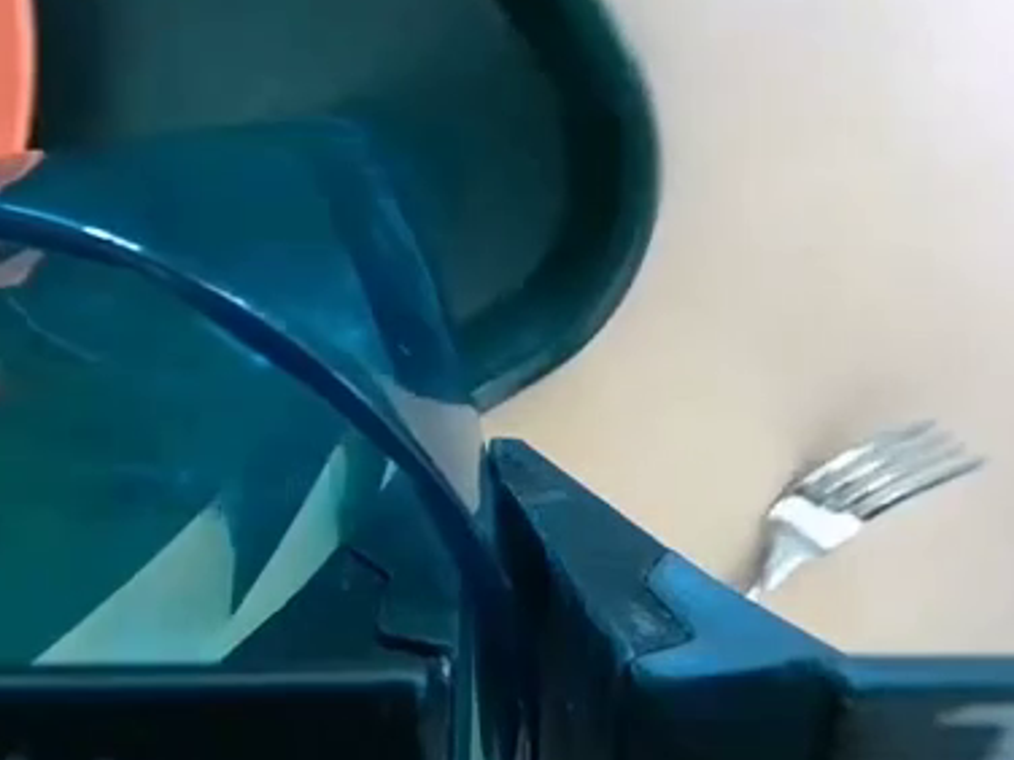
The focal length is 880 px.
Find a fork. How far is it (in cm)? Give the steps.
Location: (910, 459)
Edge pixels: (764, 546), (949, 435)
Size in the image = √((949 - 764)² + (546 - 435)²) = 216 px
Physical size ≈ 7.2 cm
Distance = focal length × physical size / size in the image = 880 × 7.2 / 216 = 29.3 cm
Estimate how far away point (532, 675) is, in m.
0.083
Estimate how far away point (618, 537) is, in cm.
7.9
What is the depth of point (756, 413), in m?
0.303
